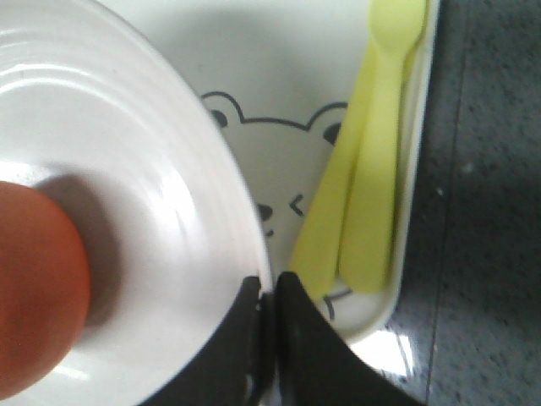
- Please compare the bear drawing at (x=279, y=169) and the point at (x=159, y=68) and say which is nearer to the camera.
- Between the bear drawing at (x=279, y=169) and the point at (x=159, y=68), the one that comes first in depth is the point at (x=159, y=68).
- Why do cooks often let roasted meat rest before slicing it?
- So it keeps more of its juices
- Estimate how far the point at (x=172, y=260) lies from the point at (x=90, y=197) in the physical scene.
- The point at (x=172, y=260) lies at a distance from the point at (x=90, y=197) of about 39 millimetres.
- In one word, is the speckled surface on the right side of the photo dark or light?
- Dark
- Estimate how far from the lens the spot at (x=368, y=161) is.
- The camera sees the spot at (x=368, y=161) at a depth of 191 millimetres.
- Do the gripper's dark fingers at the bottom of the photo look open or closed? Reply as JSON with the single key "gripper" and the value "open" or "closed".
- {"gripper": "closed"}
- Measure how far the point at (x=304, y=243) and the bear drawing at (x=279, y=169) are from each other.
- Measured point to point, the point at (x=304, y=243) and the bear drawing at (x=279, y=169) are 40 millimetres apart.
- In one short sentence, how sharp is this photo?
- The photo is somewhat blurry and soft.
